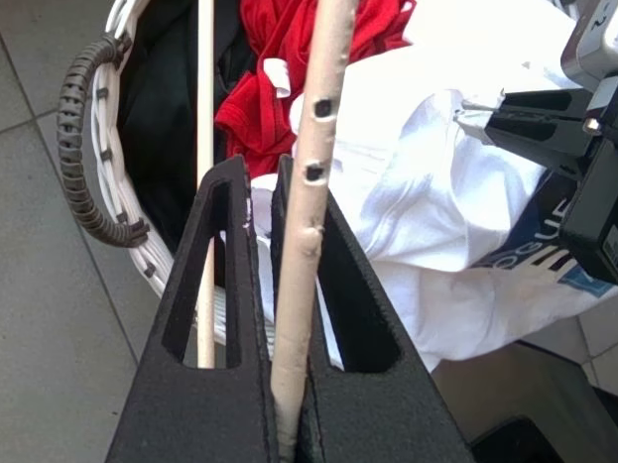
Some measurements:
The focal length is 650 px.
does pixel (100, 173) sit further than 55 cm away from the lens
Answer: no
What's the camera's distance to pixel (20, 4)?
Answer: approximately 63.6 cm
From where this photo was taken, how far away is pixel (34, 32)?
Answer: approximately 64.5 cm
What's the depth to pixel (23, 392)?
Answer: approximately 67.3 cm
